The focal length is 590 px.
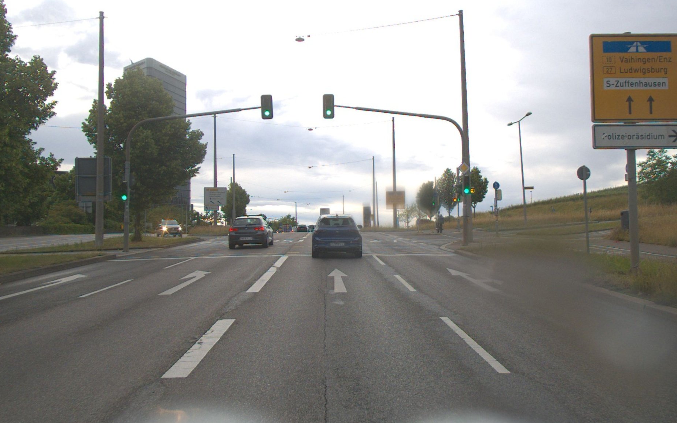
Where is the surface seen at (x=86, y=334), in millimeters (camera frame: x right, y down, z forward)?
(-3299, 1536, 7792)

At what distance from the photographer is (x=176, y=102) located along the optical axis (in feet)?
117

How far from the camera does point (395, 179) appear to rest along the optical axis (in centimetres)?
6277

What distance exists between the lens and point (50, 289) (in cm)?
1303

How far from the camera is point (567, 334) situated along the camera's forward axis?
7442 millimetres

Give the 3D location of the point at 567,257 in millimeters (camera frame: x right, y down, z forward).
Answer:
(6702, 1290, 17254)

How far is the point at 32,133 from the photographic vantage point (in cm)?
1717

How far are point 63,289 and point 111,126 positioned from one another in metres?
21.4

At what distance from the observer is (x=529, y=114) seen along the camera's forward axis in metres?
45.0

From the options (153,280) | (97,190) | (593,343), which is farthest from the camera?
(97,190)

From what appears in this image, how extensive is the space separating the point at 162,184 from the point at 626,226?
24113mm

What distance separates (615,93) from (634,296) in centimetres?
456

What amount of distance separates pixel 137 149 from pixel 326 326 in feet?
91.5

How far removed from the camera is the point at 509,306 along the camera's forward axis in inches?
383

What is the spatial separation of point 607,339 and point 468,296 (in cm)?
385

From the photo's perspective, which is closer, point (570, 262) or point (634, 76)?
point (634, 76)

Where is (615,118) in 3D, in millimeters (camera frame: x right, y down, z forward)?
(5826, -1864, 12413)

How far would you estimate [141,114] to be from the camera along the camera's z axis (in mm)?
33761

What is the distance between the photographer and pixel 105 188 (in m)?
31.3

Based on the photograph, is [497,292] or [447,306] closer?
[447,306]

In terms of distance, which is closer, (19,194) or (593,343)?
(593,343)

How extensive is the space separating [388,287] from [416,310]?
2833 mm

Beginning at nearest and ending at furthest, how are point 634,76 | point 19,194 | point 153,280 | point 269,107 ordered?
point 634,76, point 153,280, point 19,194, point 269,107
